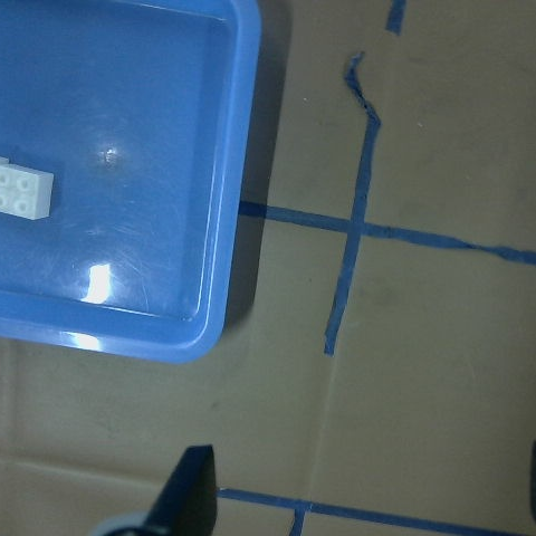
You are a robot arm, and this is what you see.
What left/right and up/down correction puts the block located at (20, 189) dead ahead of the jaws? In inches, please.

left: 8.9 / up: 3.7

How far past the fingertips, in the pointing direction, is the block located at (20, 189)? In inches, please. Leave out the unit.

8.1

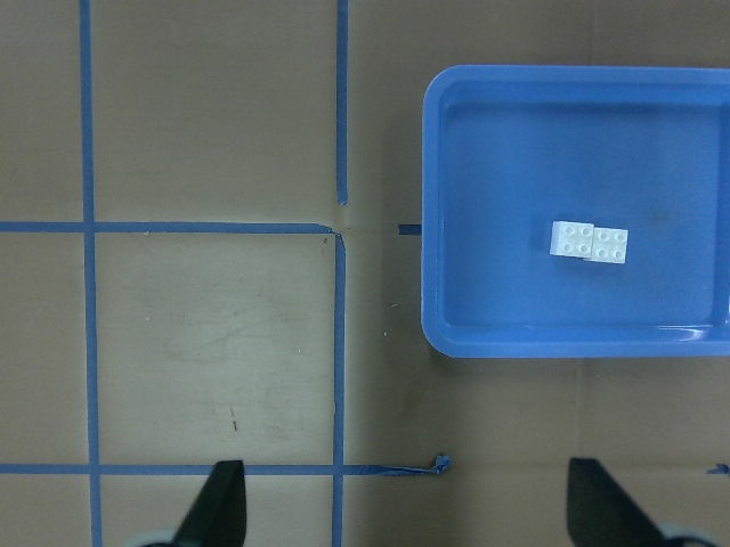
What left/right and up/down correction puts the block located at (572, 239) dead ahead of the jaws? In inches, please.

right: 7.0 / up: 2.2

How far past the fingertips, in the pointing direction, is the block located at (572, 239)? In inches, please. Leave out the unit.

13.4

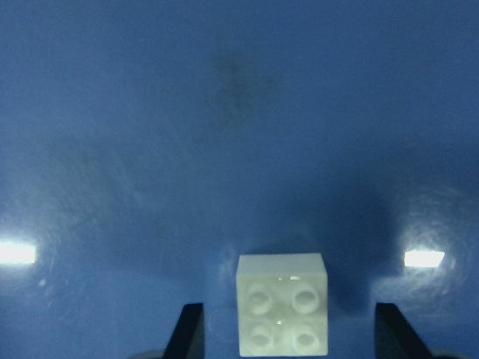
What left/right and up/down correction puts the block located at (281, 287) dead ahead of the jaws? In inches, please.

left: 0.2 / up: 0.6

